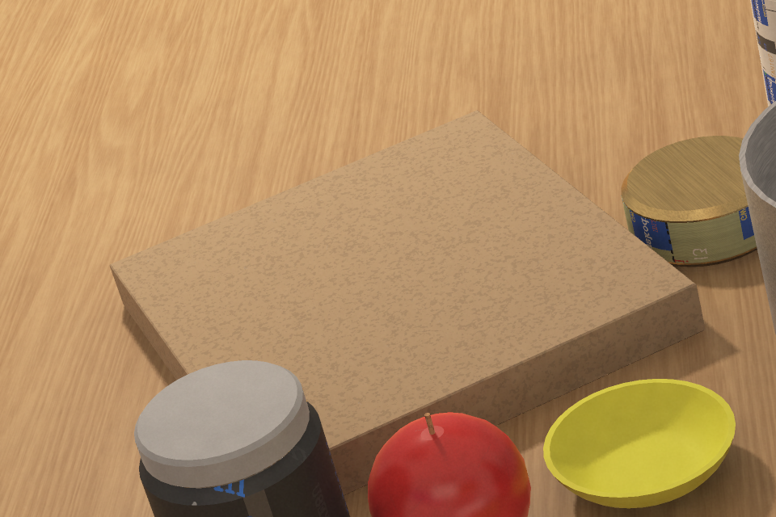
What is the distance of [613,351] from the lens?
43.10 inches

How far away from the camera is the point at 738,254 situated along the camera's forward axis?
1156mm

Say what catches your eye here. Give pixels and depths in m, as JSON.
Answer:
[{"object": "bowl", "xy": [640, 442], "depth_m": 1.040}, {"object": "jar", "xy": [237, 447], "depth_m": 0.920}]

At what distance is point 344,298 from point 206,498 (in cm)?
25.8

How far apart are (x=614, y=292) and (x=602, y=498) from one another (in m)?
0.156

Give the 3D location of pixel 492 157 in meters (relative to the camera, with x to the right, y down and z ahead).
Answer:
(0.060, -0.057, 1.259)

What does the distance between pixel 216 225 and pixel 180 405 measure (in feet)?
1.052

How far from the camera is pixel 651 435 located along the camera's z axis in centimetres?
104.1

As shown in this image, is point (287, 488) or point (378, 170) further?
point (378, 170)

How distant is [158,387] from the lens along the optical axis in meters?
1.190

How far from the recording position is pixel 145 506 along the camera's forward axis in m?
1.098

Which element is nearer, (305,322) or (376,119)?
(305,322)

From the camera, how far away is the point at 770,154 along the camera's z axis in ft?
3.601

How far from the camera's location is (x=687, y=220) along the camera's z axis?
1146mm

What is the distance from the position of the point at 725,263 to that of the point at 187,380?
1.078ft

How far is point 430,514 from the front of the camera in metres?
0.957

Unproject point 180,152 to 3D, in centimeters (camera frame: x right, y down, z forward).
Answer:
(-13.4, -6.9, 142.6)

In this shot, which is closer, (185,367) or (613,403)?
(613,403)
